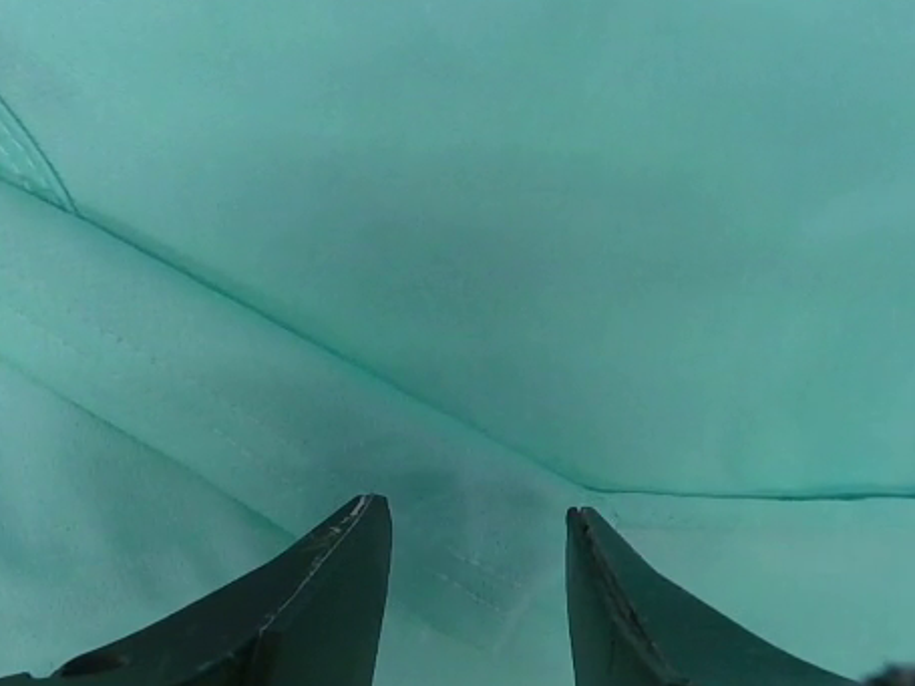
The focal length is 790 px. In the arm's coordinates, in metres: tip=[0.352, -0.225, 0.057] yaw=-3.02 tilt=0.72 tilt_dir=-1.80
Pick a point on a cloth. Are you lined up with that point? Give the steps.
Cloth: at (525, 242)
Spot straight below the gripper: (432, 464)
Gap right in the image ≈ 0.022 m
Gap up in the image ≈ 0.051 m
Image right, in the arm's axes = (cos(yaw), sin(yaw)) = (cos(-3.02), sin(-3.02)) = (-0.993, -0.121)
Image up, in the arm's axes = (-sin(yaw), cos(yaw)) = (0.121, -0.993)
Move = gap right * image right + gap up * image up = 0.022 * (-0.993, -0.121) + 0.051 * (0.121, -0.993) = (-0.016, -0.053) m
New position = tip + move = (0.352, -0.225) + (-0.016, -0.053) = (0.336, -0.278) m
Length of the move = sqrt((-0.016)^2 + (-0.053)^2) = 0.055 m
Lined up (within 0.02 m)? 0.055 >= 0.02, so no
